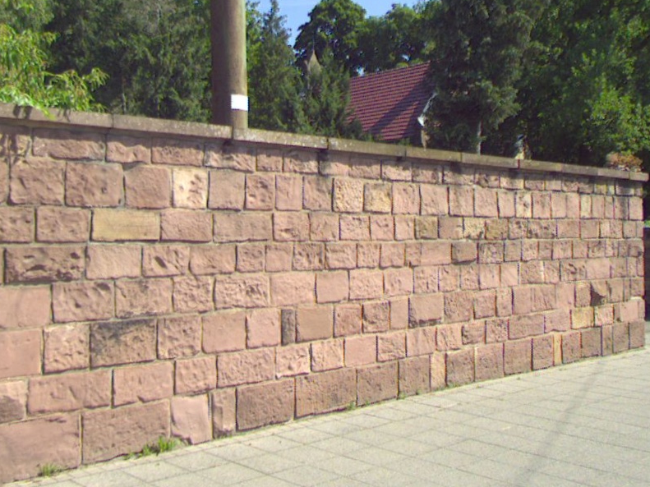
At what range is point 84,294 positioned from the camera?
177 inches

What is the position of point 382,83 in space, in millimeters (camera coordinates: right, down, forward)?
(3574, -9928, 52982)

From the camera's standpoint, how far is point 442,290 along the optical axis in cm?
696

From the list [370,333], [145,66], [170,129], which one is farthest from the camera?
[145,66]

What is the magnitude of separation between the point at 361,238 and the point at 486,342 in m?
1.86

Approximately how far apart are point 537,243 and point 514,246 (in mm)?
383

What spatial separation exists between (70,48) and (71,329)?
84.8 ft

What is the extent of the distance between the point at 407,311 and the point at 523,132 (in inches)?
1244

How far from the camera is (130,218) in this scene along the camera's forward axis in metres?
4.72

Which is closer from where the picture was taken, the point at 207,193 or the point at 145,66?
the point at 207,193

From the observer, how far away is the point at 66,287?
14.5 ft

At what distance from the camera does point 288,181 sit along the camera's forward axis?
565 cm

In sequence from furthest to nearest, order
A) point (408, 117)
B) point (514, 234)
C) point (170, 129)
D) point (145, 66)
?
point (408, 117)
point (145, 66)
point (514, 234)
point (170, 129)

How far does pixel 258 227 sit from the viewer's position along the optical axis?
5448 mm

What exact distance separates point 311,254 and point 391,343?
43.4 inches

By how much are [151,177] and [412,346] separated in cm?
277

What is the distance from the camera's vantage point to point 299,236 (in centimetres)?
575

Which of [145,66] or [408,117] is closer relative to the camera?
[145,66]

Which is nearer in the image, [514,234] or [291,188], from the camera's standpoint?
[291,188]

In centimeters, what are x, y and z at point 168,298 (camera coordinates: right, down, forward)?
(-96, 32, 493)

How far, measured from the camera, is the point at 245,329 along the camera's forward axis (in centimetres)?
535

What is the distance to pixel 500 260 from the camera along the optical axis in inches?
301

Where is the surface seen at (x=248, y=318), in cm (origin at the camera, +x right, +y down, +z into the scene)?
(-51, 47, 540)
